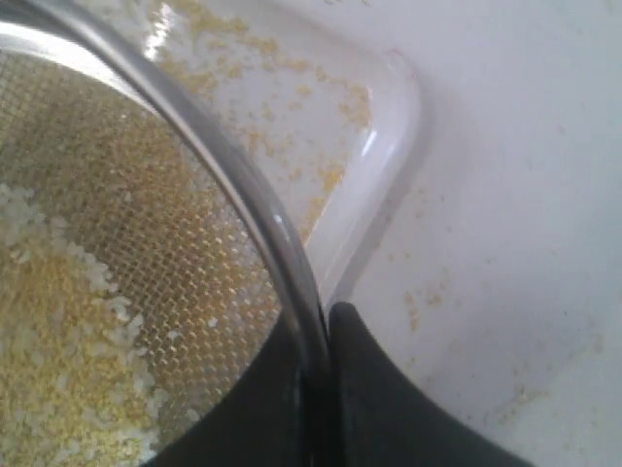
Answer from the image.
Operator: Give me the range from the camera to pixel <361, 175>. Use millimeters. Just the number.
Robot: 172
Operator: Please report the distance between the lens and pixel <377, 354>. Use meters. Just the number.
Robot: 0.089
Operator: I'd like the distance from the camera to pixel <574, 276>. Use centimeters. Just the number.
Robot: 17.1
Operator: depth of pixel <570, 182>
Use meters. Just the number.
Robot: 0.167
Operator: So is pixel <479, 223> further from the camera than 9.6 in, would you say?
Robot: No
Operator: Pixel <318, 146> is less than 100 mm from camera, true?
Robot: No
